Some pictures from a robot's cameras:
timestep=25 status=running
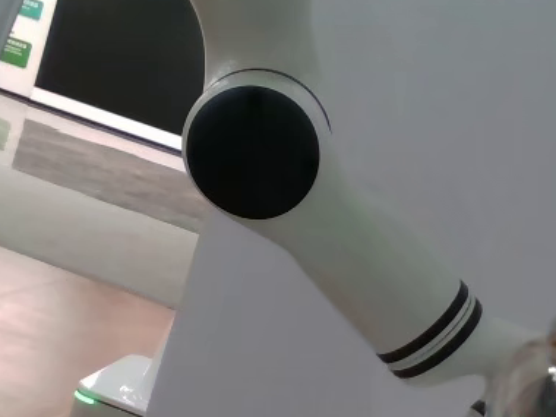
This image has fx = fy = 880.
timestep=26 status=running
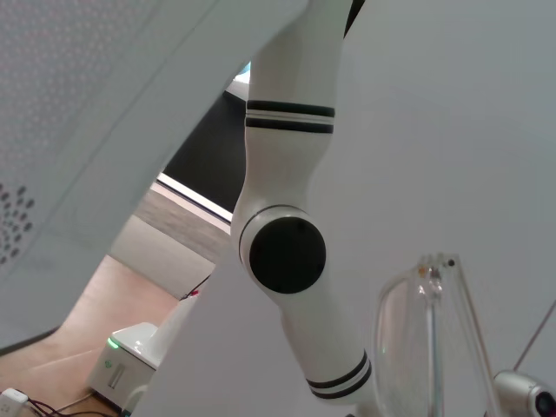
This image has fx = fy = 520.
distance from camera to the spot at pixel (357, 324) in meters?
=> Approximately 0.69 meters.
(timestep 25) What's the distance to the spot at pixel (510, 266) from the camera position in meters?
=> The camera is 0.67 meters from the spot at pixel (510, 266).
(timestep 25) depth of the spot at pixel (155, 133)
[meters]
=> Roughly 4.54 meters.
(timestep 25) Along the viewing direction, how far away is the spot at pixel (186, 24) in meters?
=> Around 4.44 meters.
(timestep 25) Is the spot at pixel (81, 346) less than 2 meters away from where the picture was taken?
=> No
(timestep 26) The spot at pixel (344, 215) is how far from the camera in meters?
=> That's 0.70 meters.
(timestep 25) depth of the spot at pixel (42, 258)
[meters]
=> That's 3.83 meters.
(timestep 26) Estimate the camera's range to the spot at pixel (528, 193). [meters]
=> The camera is 0.65 meters from the spot at pixel (528, 193).
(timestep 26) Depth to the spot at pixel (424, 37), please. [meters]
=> 0.69 meters.
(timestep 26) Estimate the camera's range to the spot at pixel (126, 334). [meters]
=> 2.12 meters, roughly.
